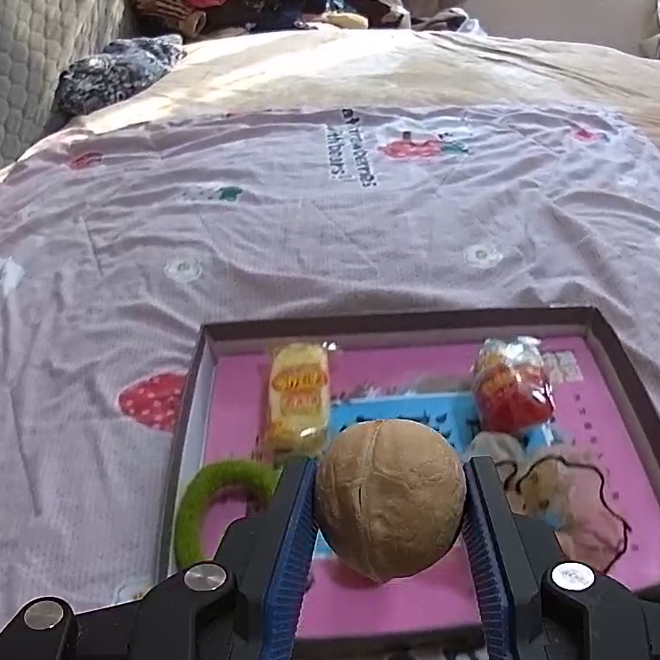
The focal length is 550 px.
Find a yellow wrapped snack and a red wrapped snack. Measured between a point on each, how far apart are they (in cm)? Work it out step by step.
Yellow wrapped snack: pixel (299, 402), depth ~ 34.3 cm
Red wrapped snack: pixel (511, 384), depth ~ 32.8 cm
Difference in the image plane ~ 13.1 cm
Depth difference = 34.3 - 32.8 = 1.5 cm
Total distance = sqrt(difference in the image plane**2 + depth difference**2) = sqrt(13.1**2 + 1.5**2) = 13.2 cm
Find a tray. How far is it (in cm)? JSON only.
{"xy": [658, 433], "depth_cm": 32.9}
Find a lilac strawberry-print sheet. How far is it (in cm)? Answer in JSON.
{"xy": [48, 362], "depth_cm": 38.8}
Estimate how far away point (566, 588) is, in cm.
7.6
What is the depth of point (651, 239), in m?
0.545
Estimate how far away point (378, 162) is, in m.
0.649
